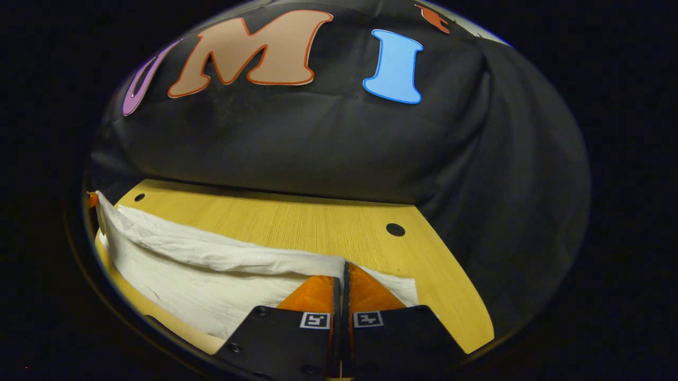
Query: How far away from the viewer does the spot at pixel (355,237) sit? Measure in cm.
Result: 38.5 cm or so.
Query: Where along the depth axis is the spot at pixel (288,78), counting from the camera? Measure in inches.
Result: Roughly 9.9 in.
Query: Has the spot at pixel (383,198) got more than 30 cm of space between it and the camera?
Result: Yes
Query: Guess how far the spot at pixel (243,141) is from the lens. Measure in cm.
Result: I'd say 31.6 cm.
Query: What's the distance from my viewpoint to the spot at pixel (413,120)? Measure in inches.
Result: Around 13.7 in.
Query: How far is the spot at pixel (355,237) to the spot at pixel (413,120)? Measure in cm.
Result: It's about 35.0 cm.
